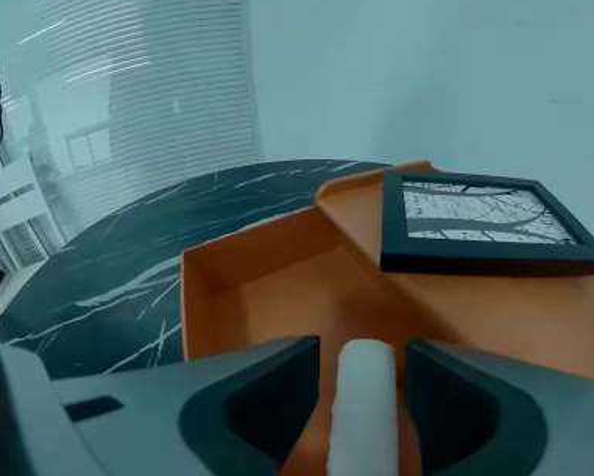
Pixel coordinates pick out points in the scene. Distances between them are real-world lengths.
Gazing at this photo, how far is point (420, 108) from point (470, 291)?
0.47 meters

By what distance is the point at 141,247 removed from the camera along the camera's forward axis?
0.31 meters

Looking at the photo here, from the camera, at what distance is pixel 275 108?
815mm

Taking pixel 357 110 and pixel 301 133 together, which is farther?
pixel 301 133

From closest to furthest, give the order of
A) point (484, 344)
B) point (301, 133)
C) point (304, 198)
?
point (484, 344) → point (304, 198) → point (301, 133)

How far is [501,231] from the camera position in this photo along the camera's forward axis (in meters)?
0.11

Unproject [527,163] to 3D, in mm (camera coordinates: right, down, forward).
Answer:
(329, -109, 226)

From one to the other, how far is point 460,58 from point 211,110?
821mm

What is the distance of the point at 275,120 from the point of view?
2.773 ft

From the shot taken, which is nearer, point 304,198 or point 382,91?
point 304,198

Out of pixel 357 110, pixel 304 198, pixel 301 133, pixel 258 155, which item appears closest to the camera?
pixel 304 198

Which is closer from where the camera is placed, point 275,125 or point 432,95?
point 432,95

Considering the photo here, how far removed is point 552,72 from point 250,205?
1.542ft

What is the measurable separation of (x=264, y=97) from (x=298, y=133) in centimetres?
19.9

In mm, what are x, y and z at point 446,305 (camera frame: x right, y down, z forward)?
(71, 35, 98)

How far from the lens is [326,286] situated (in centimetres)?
20.8

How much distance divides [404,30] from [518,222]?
0.52m

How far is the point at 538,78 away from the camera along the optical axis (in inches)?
6.50

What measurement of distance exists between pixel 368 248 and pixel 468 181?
111 mm

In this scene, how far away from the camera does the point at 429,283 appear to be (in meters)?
0.11

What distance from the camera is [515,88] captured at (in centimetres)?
20.4

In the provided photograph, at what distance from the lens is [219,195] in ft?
1.32

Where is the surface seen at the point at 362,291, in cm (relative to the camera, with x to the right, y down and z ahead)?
(5.5, 4.7, 19.5)
